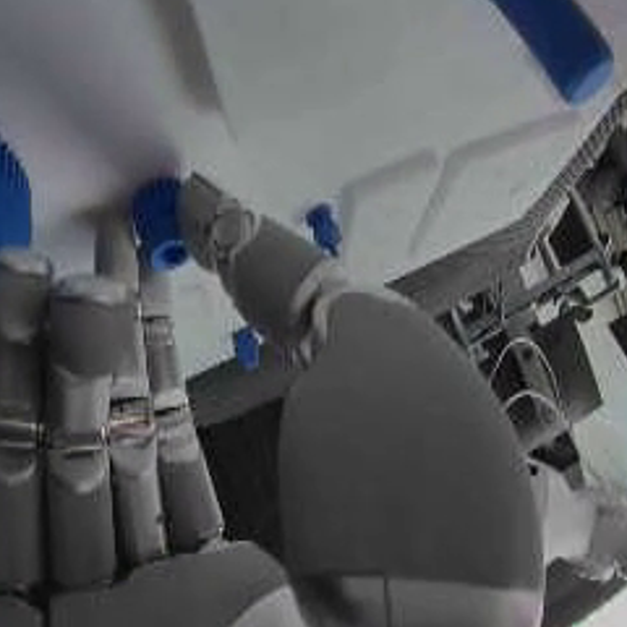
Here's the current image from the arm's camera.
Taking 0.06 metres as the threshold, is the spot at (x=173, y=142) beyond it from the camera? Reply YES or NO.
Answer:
YES.
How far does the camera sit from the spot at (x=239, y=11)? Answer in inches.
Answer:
2.6 inches.
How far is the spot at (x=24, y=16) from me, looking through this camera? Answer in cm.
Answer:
4.7 centimetres.
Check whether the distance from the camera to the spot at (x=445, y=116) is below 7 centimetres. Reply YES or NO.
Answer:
NO.
